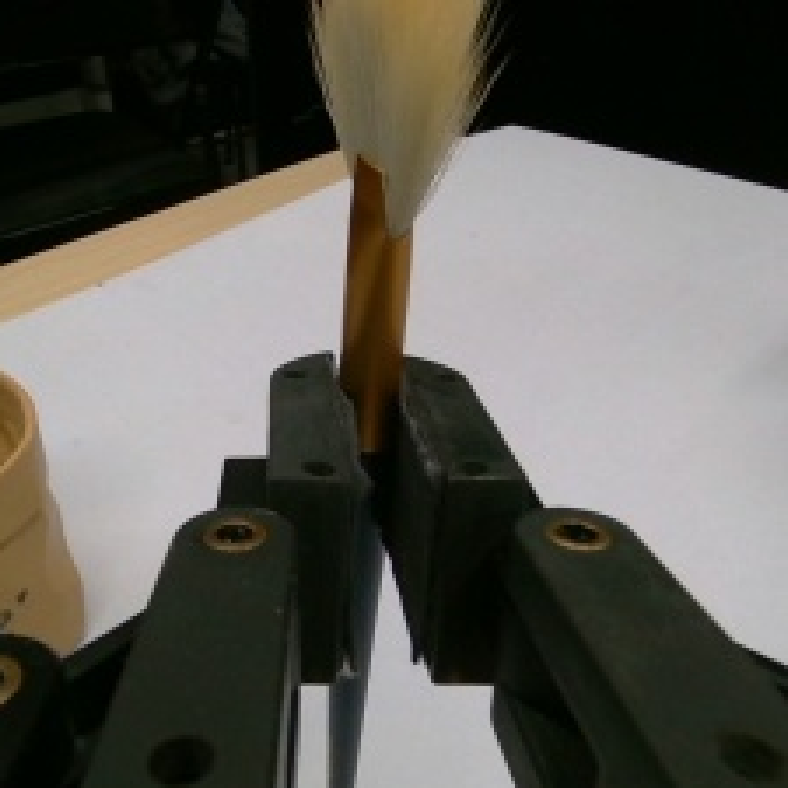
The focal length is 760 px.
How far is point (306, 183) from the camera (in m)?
0.578
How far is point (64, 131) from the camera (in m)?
1.313
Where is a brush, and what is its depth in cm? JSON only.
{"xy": [397, 47], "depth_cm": 8.0}
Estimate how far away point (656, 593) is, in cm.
6.5
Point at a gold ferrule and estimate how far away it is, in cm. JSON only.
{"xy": [376, 292], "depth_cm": 9.4}
